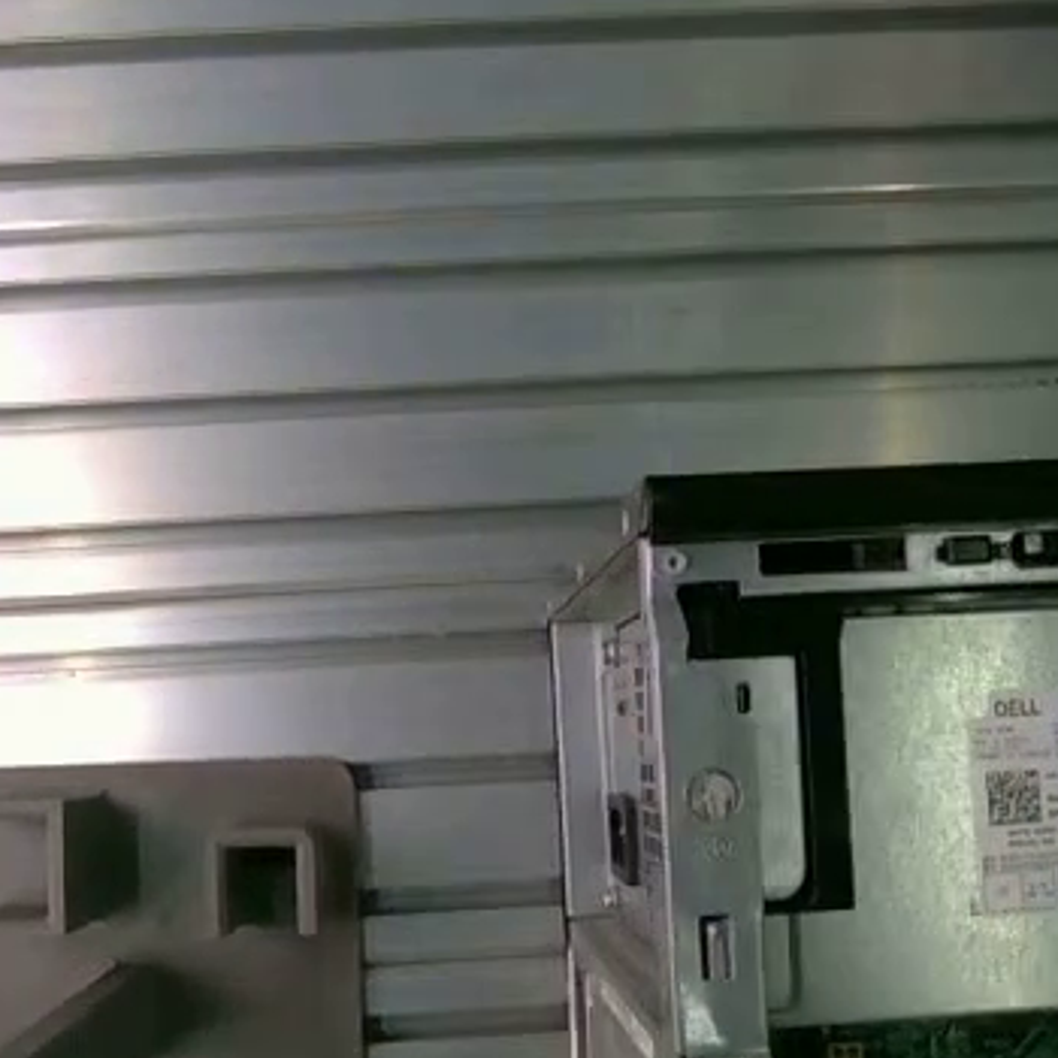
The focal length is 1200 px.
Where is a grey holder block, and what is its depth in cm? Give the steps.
Position in the image: (83, 875)
Endpoints: (44, 800), (49, 933)
Apparent size = sqrt((49 - 44)^2 + (933 - 800)^2) = 133 px
Physical size ≈ 3.7 cm
Distance from the camera = focal length * physical size / apparent size = 1200 * 3.7 / 133 = 33.4 cm
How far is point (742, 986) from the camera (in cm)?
20.9
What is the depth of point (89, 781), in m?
0.371
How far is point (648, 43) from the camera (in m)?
0.384
